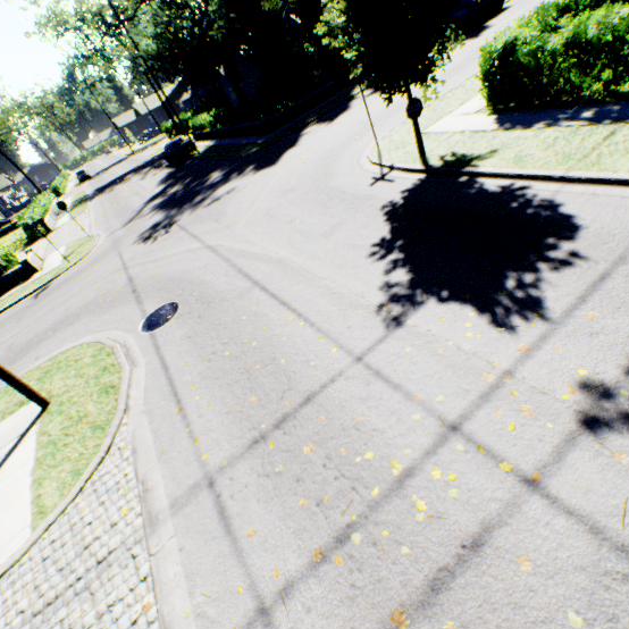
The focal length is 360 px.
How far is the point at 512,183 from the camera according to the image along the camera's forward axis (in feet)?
24.8

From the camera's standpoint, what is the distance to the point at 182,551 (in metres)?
4.40

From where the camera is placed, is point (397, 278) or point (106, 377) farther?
point (106, 377)

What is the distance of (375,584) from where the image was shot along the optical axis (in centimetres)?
340

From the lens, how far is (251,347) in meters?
6.92

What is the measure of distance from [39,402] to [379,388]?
7666mm

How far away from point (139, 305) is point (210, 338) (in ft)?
13.9

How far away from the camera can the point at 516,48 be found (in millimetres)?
9085

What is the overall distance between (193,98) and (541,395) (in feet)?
236

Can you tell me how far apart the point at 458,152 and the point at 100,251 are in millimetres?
16612

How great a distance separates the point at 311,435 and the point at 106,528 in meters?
3.15

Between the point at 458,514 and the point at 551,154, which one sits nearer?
the point at 458,514

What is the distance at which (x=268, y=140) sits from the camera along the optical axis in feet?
71.2

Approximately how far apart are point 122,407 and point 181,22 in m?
29.5

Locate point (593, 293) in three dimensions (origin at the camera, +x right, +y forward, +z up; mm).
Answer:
(3689, 4764, 284)

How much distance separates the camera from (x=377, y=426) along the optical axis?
4595mm

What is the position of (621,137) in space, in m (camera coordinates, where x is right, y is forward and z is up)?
(6.00, 6.97, 3.45)

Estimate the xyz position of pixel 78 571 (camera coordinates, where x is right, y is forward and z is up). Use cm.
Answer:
(-303, 477, -331)

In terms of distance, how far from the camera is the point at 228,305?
8542mm

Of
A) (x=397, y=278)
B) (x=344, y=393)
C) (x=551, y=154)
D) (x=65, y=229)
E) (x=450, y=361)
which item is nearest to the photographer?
(x=450, y=361)

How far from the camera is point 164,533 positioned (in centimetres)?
469

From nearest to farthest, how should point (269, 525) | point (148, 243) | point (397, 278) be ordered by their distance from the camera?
point (269, 525) < point (397, 278) < point (148, 243)

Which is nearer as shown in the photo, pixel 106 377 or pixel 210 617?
pixel 210 617
